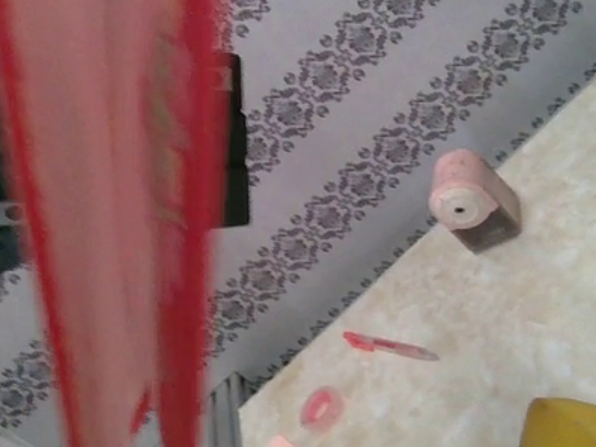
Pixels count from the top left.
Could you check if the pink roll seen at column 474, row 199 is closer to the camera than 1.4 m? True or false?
true
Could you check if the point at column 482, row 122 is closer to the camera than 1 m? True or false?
true
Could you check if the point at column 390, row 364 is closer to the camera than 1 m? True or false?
true
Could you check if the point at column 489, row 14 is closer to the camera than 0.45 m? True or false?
false
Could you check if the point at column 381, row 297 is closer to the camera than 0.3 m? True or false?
false
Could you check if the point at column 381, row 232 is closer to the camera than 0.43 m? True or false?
false
